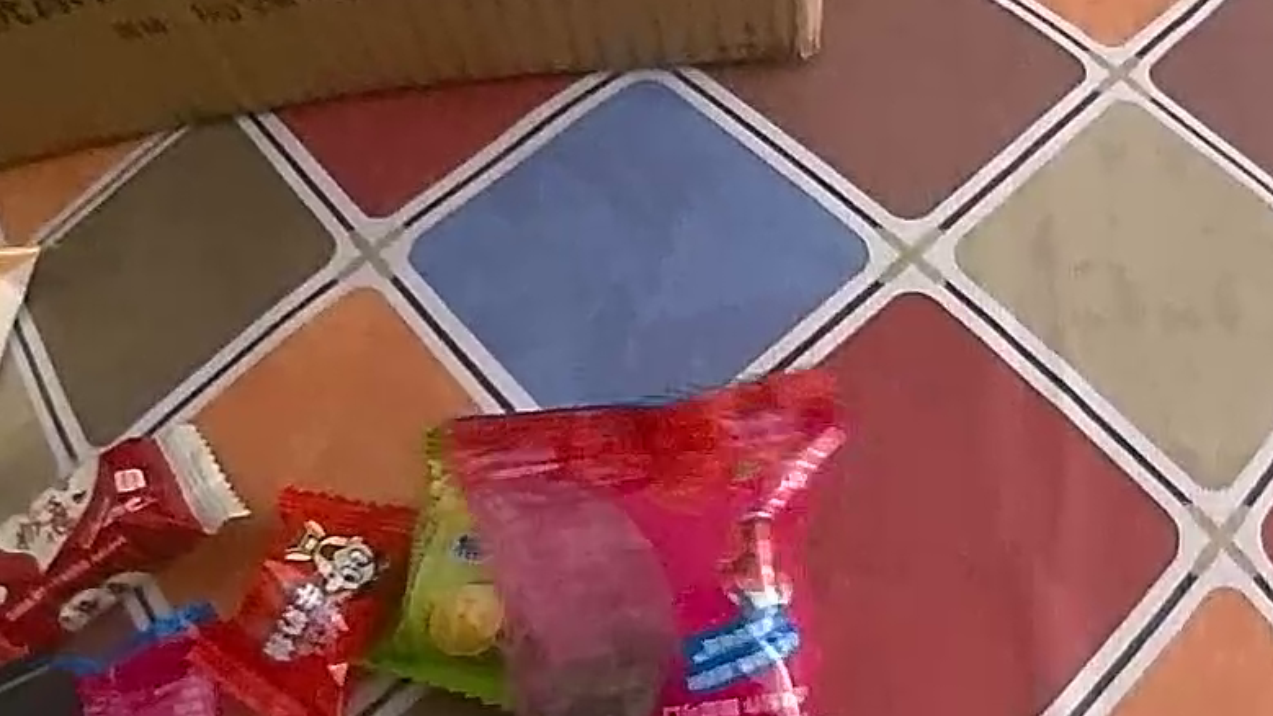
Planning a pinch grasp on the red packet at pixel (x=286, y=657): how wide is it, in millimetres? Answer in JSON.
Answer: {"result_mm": 21}
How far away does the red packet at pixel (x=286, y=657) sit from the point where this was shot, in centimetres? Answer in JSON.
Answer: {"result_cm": 15.0}
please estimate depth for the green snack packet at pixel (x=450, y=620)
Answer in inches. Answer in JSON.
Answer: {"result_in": 5.8}
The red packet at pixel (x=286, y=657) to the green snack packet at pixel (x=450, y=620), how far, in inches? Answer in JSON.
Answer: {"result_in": 1.1}
